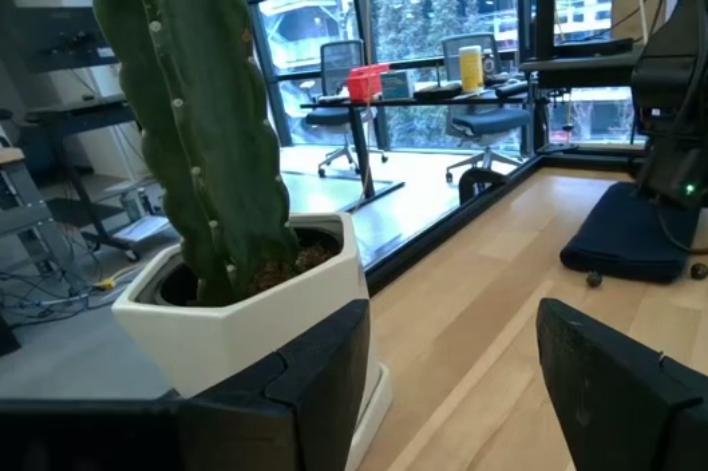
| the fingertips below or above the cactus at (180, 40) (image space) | below |
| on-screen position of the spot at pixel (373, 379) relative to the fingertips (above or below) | below |
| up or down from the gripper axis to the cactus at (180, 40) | up |
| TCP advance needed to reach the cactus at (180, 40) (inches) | 4.5 |
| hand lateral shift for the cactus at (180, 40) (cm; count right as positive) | -11.7 |
